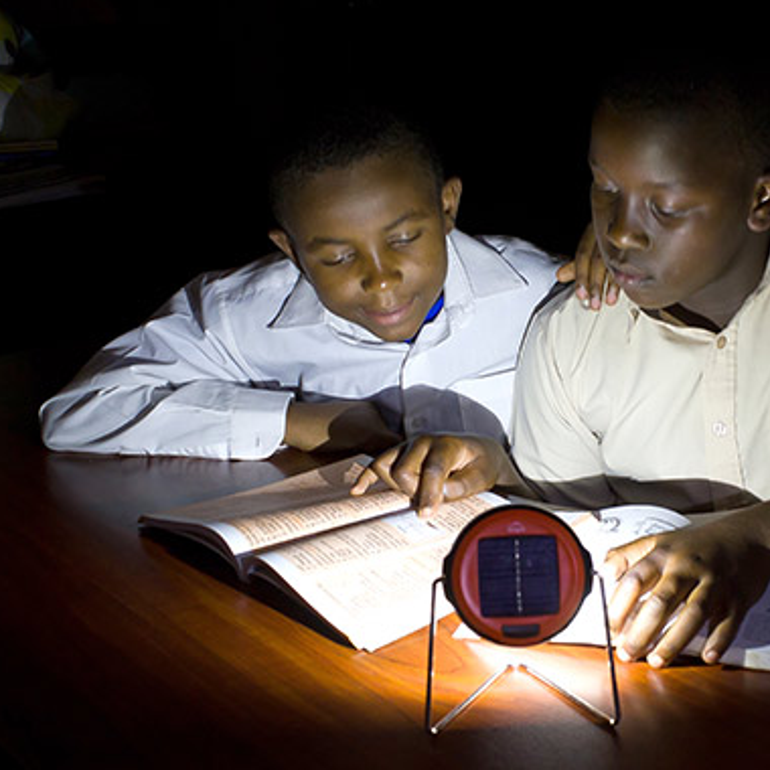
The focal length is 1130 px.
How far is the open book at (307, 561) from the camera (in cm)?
115.6
